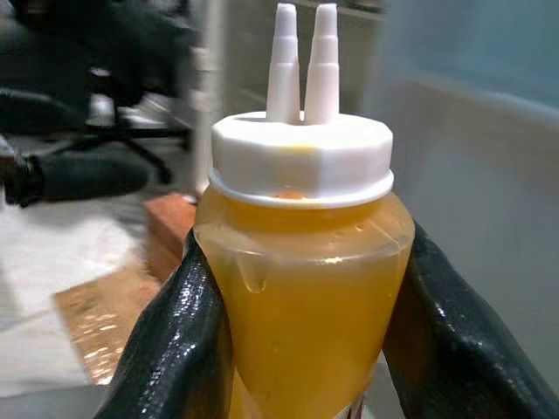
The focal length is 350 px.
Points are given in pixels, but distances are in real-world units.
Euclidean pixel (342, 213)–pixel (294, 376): 1.3 inches
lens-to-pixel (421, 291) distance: 2.4 inches
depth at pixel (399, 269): 2.5 inches
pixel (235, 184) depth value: 2.4 inches
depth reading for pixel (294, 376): 2.6 inches
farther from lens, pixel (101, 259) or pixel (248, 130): Pixel (101, 259)
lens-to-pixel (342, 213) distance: 2.4 inches
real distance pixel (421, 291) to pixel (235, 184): 1.5 inches
